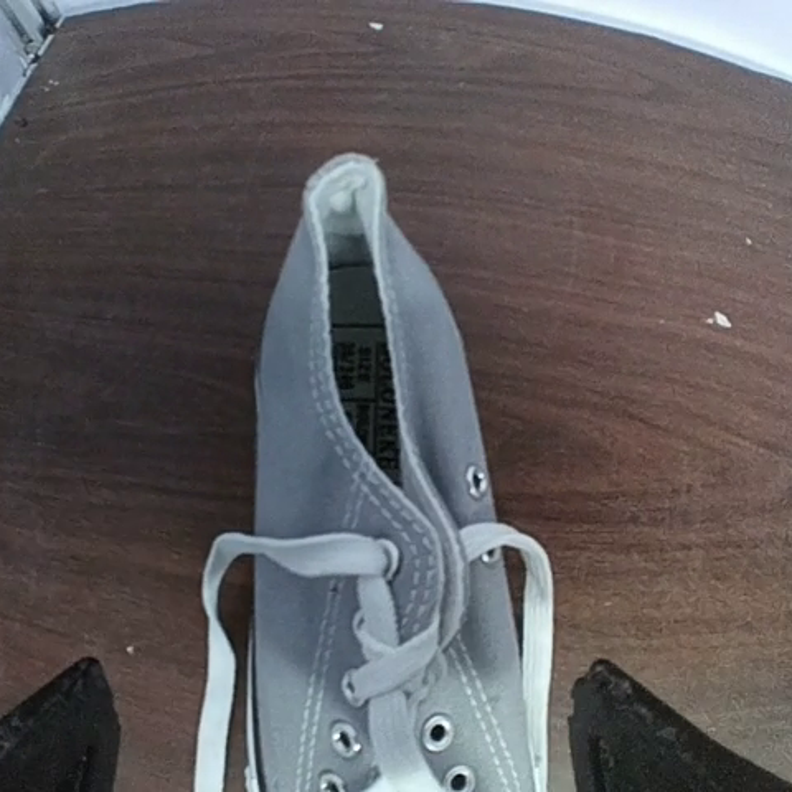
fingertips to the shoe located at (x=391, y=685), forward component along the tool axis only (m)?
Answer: ~0.012m
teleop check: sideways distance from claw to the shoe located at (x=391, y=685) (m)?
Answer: right by 0.010m
